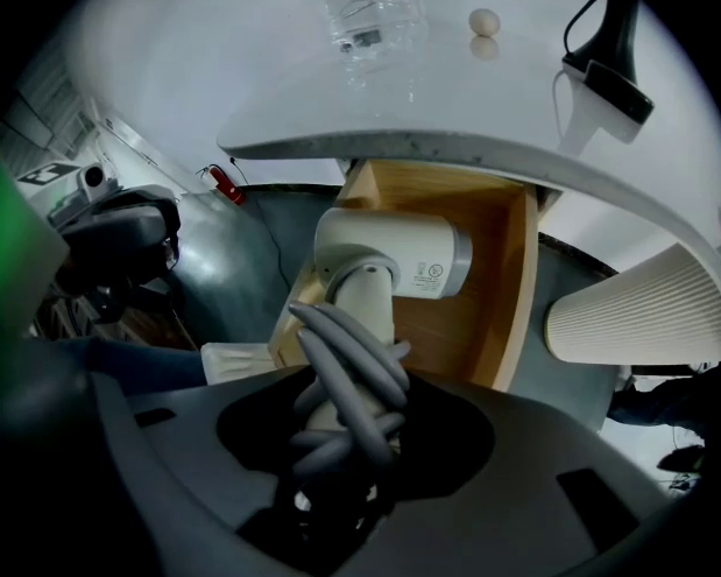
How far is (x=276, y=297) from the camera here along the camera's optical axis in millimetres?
1026

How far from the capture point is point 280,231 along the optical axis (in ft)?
3.761

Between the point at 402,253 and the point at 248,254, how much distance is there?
4.650 feet

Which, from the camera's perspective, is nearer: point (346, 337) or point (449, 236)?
point (346, 337)

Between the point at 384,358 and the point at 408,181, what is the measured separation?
9.31 inches

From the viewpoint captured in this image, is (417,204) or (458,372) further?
(417,204)

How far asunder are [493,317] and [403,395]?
0.163m

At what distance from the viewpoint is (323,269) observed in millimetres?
121

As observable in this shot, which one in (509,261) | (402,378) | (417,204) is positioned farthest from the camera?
(417,204)

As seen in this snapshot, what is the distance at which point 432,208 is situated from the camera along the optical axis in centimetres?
24.7

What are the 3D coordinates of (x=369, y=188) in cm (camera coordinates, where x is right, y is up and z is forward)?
(1.4, 14.3, 23.0)

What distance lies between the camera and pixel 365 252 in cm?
11.3

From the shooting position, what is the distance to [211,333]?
1.144 m

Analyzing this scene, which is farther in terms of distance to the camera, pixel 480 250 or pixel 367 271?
pixel 480 250

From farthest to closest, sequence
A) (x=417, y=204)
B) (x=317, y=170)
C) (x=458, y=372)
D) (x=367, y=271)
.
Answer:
(x=317, y=170)
(x=417, y=204)
(x=458, y=372)
(x=367, y=271)

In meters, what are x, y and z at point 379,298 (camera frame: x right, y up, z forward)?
(0.011, -0.006, 0.101)

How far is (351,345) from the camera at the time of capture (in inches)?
2.93

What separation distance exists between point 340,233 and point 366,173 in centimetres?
15.4

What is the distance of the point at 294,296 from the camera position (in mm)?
179

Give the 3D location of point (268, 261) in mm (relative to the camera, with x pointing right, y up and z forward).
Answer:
(-629, 181, 1113)

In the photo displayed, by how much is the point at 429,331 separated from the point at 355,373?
17.4 centimetres

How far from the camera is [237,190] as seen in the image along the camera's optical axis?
1.374 m

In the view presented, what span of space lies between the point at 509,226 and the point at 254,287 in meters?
1.305
